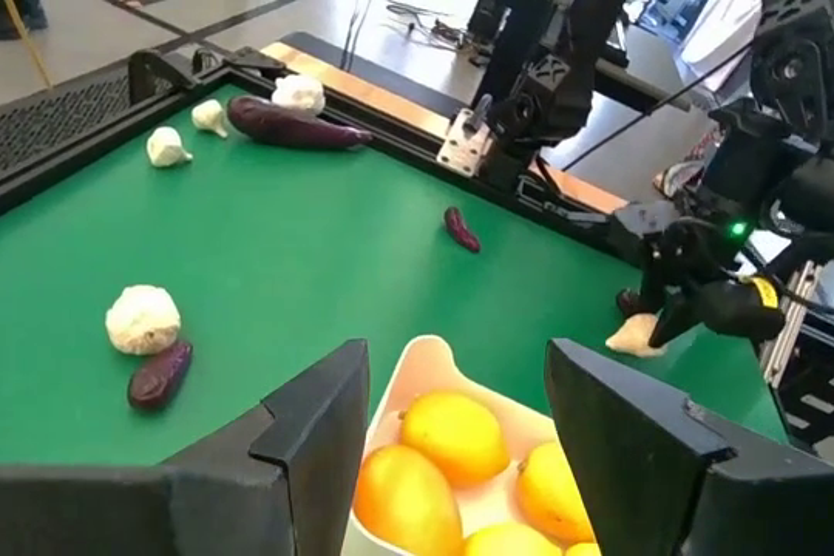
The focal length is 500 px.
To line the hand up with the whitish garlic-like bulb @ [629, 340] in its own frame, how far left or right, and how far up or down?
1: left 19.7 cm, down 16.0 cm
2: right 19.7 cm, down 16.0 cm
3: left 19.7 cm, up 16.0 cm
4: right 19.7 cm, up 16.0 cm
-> 2
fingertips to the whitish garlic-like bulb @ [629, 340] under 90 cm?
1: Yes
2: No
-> 1
